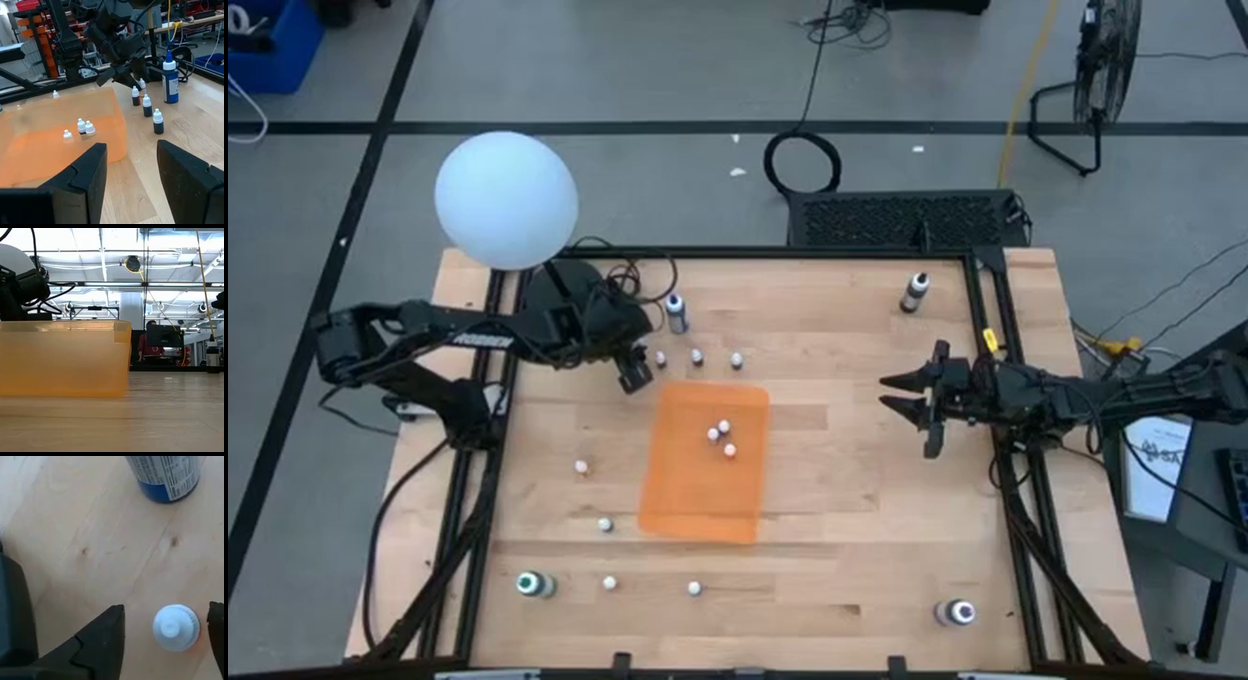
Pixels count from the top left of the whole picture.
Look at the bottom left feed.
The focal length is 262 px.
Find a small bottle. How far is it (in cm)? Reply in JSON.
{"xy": [176, 628], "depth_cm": 9.0}
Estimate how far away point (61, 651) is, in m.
0.066
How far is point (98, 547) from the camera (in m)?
0.147
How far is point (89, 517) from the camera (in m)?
0.152
